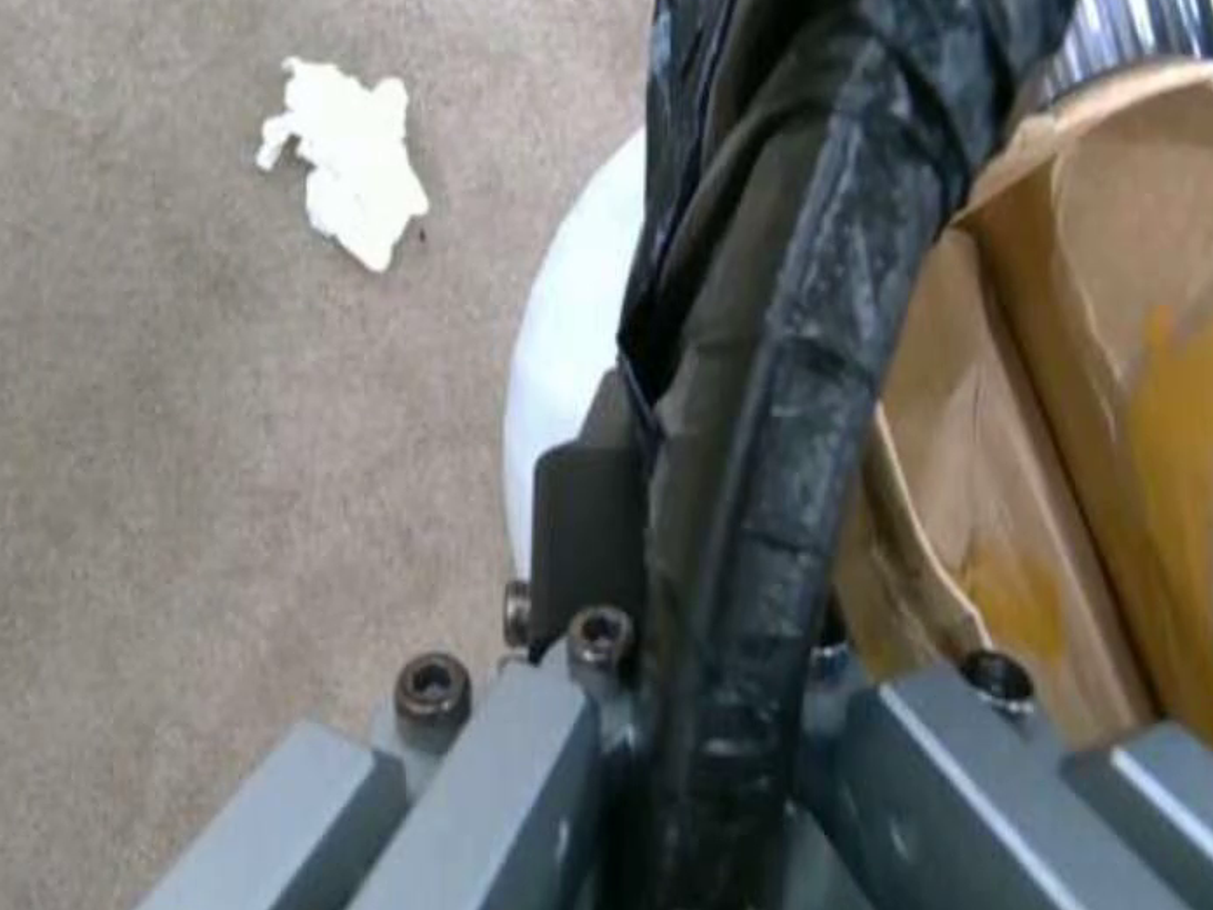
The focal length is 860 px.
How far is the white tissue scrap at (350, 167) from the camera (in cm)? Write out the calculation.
Actual span ≈ 9.7 cm
Edges: (260, 149), (419, 181)
Apparent span = √((419 − 260)² + (181 − 149)²) = 162 px
Depth = focal length × actual span ÷ apparent span = 860 × 9.7 ÷ 162 = 51.5 cm
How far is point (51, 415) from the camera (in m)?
0.437
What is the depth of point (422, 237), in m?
0.571
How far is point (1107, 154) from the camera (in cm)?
12.2
